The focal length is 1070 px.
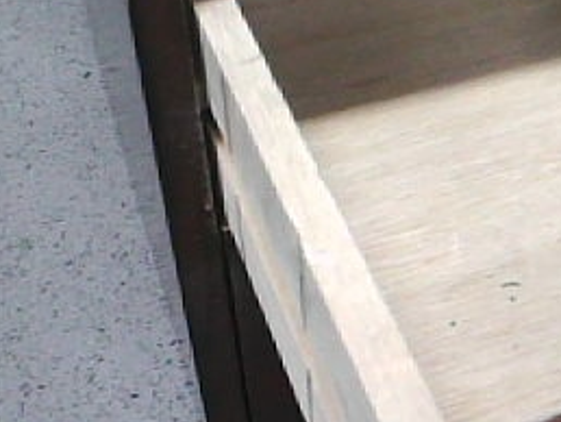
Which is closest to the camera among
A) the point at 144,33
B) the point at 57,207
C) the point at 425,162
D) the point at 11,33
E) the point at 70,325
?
the point at 144,33

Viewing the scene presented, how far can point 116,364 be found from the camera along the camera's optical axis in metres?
0.388

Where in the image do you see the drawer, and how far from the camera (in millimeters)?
(549, 199), 261 millimeters

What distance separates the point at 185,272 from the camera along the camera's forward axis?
10.74 inches

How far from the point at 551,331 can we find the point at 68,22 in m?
0.383

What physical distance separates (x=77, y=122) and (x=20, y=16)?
0.327ft

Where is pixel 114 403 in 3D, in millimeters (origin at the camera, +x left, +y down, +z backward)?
(58, 67, -375)

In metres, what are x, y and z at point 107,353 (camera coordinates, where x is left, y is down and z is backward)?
(0.063, 0.052, -0.392)

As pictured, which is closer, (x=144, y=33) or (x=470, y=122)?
(x=144, y=33)

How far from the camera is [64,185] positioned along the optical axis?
0.462 meters

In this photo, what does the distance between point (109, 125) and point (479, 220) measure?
269 millimetres

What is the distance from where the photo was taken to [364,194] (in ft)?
0.872

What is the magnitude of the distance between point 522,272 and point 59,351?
205 millimetres

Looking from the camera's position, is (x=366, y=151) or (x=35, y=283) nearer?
(x=366, y=151)

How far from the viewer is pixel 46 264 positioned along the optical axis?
1.404 feet

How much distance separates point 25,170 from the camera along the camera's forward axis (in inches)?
18.55

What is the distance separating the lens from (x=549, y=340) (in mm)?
231

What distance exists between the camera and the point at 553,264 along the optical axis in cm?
24.6
